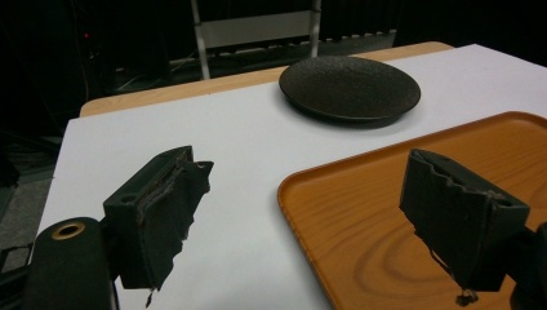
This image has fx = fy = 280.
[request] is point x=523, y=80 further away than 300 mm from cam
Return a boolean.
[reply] true
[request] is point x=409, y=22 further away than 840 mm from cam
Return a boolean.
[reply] true
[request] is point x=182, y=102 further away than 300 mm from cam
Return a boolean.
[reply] true
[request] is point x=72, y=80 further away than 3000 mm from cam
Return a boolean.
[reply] false
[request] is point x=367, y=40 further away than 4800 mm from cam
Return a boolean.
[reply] false
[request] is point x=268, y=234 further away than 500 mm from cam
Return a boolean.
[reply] false
